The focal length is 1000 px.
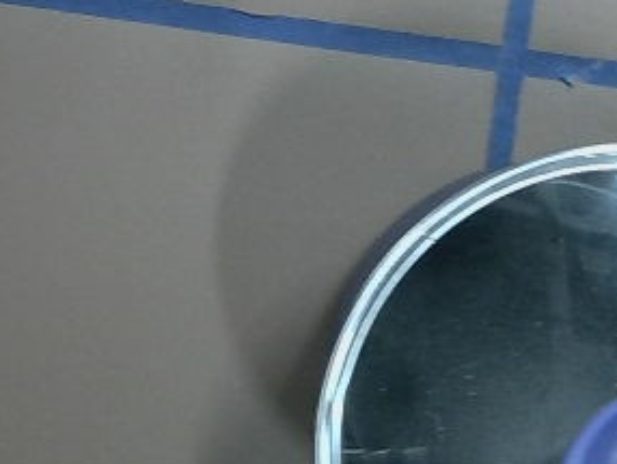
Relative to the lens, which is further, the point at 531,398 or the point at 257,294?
the point at 257,294

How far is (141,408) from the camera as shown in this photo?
37.9 cm

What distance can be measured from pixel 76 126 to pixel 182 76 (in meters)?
0.042

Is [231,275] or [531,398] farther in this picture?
[231,275]

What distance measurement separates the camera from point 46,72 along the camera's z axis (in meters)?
0.368

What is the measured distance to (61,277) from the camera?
0.375 metres

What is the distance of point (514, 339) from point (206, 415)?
0.404 ft

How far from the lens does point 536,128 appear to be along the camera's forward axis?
37.3 centimetres

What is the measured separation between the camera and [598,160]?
1.007 ft

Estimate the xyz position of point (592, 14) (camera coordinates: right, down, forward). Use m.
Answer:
(0.106, -0.082, 0.369)

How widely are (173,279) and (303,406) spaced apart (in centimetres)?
6.8

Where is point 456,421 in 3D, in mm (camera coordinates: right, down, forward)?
(48, 61, 326)

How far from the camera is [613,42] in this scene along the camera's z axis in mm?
370

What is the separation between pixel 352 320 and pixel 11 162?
5.97 inches

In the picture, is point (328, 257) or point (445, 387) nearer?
point (445, 387)

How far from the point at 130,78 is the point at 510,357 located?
16.8 cm

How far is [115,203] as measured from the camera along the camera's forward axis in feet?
1.223

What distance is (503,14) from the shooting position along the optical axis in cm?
36.9

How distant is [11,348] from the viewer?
1.237 feet

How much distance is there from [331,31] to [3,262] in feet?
0.483

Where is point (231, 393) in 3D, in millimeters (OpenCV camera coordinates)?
(-28, 60, 379)
